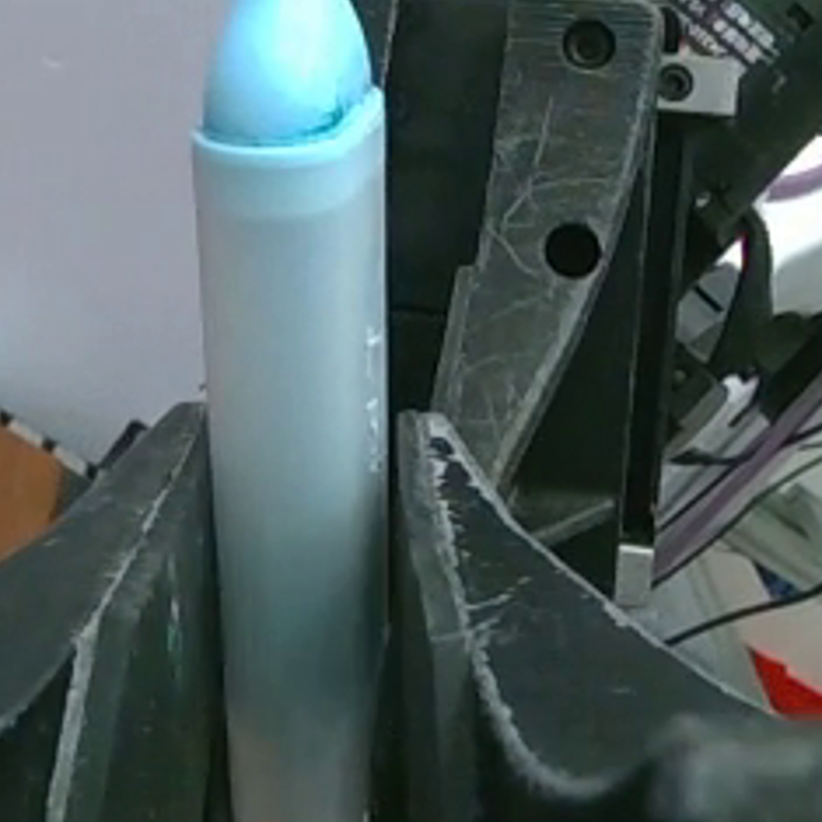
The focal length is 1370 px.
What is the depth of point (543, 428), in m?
0.205
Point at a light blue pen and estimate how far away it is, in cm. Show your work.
Location: (288, 148)
Edges: (202, 347), (381, 345)
Apparent span = √((381 − 202)² + (347 − 345)²) = 179 px
True span ≈ 1.6 cm
Distance from the camera = focal length × true span / apparent span = 1370 × 1.6 / 179 = 12.2 cm
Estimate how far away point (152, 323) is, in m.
0.790
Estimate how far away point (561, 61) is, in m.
0.201
